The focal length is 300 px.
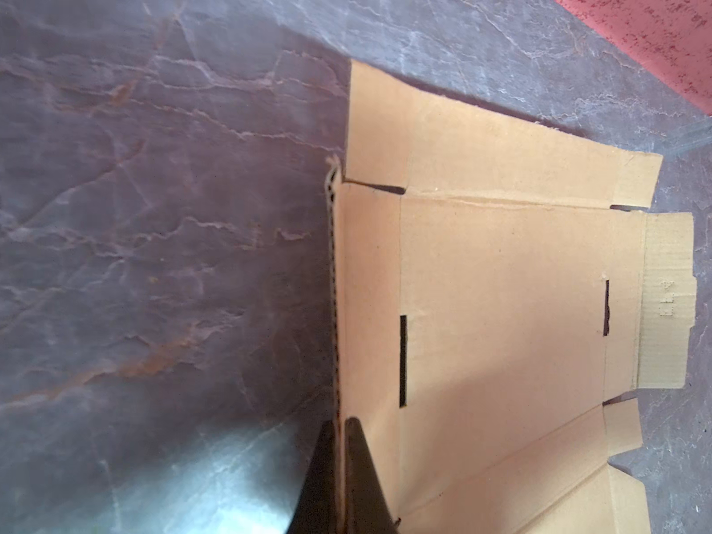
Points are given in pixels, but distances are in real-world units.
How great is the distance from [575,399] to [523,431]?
0.06 meters

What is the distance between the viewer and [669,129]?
37.4 centimetres

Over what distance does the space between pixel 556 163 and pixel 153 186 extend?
226 mm

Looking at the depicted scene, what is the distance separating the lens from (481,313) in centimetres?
17.0

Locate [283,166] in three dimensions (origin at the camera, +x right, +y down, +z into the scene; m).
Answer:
(-0.032, -0.041, 0.129)

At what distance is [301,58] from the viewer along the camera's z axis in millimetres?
138

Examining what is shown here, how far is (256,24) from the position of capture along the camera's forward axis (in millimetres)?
128

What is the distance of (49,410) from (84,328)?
0.02 meters

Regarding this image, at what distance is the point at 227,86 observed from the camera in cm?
12.0

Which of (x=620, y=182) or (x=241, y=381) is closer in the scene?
(x=241, y=381)

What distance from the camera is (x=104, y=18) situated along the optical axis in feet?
0.33

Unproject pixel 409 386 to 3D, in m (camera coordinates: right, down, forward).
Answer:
(0.025, 0.054, 0.148)

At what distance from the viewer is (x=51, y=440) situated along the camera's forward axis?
0.09m

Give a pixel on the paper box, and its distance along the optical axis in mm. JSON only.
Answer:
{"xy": [504, 296], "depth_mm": 180}

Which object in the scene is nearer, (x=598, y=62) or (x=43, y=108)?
(x=43, y=108)

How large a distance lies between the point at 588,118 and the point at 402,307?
0.26 metres

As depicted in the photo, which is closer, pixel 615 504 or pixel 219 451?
pixel 219 451

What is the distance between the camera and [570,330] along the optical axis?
8.63 inches
